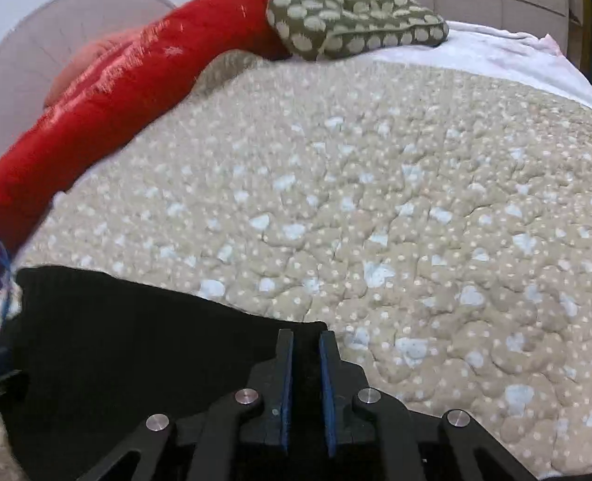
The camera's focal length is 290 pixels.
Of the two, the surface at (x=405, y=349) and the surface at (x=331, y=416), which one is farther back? The surface at (x=405, y=349).
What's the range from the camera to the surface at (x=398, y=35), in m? 0.472 m.
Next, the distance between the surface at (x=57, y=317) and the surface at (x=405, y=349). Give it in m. 0.217 m.
